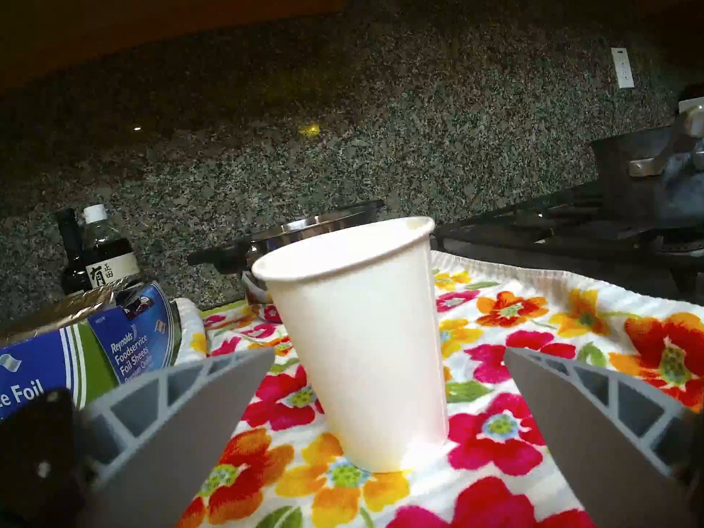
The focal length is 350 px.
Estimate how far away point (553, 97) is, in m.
0.783
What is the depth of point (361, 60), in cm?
62.4
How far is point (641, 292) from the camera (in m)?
0.246
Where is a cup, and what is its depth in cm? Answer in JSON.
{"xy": [350, 292], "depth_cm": 12.8}
